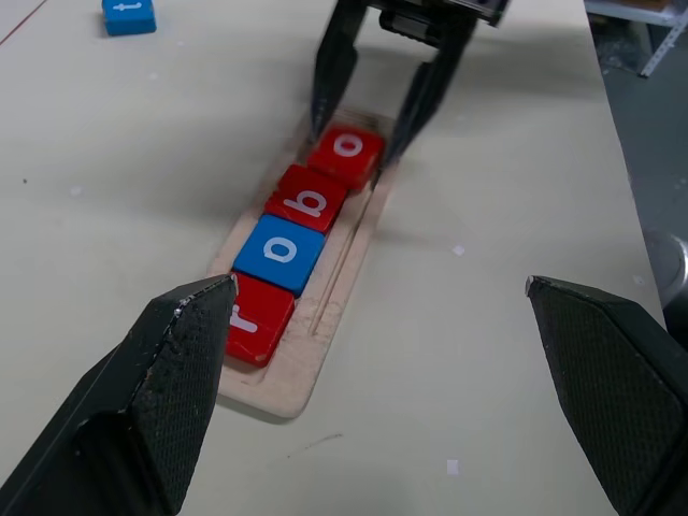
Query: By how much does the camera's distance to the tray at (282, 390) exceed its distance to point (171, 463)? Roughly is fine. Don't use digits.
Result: Nine centimetres
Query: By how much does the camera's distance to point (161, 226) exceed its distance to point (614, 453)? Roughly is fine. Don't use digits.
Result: Twelve centimetres
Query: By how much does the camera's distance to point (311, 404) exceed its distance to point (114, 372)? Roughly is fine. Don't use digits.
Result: Nine centimetres
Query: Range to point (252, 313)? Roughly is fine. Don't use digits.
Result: Seventeen centimetres
